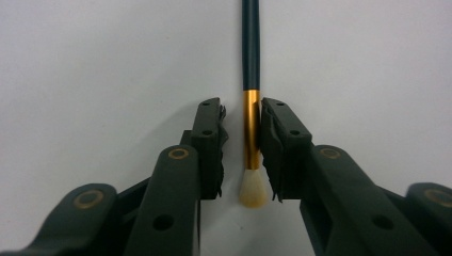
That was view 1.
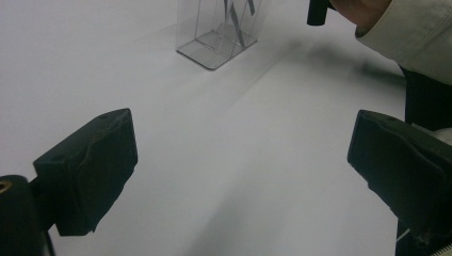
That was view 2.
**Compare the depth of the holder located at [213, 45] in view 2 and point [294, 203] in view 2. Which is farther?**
That would be the holder located at [213, 45] in view 2.

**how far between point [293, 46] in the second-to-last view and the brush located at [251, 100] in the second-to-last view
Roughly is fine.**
approx 4cm

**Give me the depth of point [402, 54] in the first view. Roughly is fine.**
Maybe 12cm.

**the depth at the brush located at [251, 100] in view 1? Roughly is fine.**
Approximately 11cm.

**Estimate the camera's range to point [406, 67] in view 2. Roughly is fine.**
Point [406, 67] in view 2 sits about 34cm away.

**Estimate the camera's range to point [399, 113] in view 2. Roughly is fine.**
Roughly 31cm from the viewpoint.

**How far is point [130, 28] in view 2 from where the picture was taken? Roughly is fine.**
It's about 30cm away.

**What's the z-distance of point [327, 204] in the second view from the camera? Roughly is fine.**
Depth: 19cm.

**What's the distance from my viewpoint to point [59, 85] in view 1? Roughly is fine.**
11cm or so.

